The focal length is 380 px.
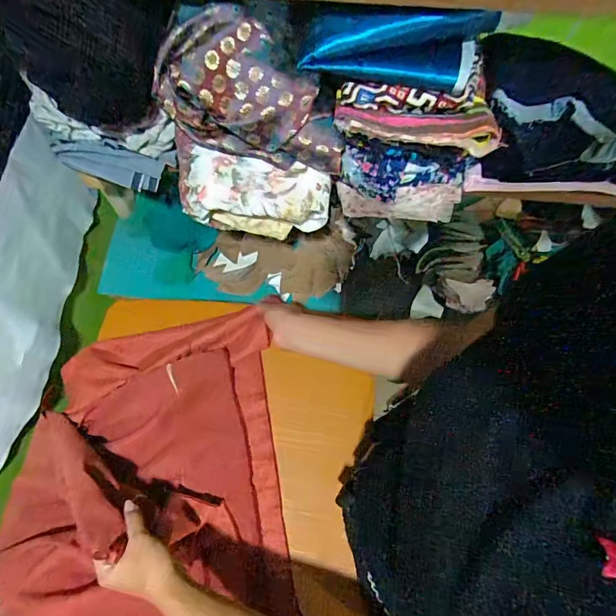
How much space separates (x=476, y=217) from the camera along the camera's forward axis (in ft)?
2.960

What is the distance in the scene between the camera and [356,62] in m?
0.453

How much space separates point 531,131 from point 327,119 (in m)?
0.262

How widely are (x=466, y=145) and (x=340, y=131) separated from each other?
6.03 inches

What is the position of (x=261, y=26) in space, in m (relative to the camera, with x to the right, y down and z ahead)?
(-0.052, -0.294, 0.433)

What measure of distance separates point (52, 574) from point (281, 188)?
1.957 ft

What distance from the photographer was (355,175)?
550 mm

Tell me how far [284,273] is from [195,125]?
39.3 centimetres

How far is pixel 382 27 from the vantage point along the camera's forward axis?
1.426 ft

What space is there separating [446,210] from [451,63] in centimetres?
19.1

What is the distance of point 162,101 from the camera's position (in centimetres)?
44.6

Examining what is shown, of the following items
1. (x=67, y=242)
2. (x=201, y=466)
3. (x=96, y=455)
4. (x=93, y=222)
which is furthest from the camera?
(x=93, y=222)

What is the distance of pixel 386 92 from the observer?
0.476 metres

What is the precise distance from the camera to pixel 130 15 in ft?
1.393

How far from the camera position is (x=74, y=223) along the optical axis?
78.5cm

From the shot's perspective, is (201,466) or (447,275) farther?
(447,275)

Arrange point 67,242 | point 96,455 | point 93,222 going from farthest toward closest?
point 93,222 → point 67,242 → point 96,455

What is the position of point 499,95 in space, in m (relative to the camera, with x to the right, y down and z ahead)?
(0.235, -0.261, 0.528)

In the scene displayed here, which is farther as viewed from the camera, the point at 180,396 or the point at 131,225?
the point at 131,225

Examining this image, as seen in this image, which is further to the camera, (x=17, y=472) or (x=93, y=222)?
(x=93, y=222)

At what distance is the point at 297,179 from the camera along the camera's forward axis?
531 mm

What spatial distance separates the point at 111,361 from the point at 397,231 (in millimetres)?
598

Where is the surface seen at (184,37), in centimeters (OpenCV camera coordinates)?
(-13.4, -28.5, 42.6)
